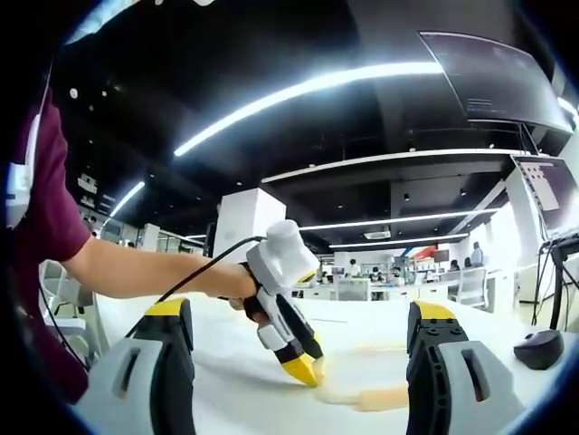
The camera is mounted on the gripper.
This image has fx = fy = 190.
Depth of the surface at <343, 289> from the viewer?
Answer: 225 centimeters
distance from the surface at <203, 234> to the surface at <213, 150>?
Answer: 341 centimeters
how much farther is the surface at <203, 234> compared to the surface at <274, 297>
Answer: 520 centimeters
Distance from camera: which is greater, the surface at <367, 202> or the surface at <430, 142>?
Answer: the surface at <367, 202>
Need depth of the surface at <213, 150> from the camera.
Answer: 284 centimeters
Measure the straight-line distance from the surface at <367, 202> to the surface at <274, 297>.
Answer: 432 centimeters
Estimate how far the surface at <458, 213> lies from the surface at <343, 289> in the physical scene.
Answer: 437 centimeters
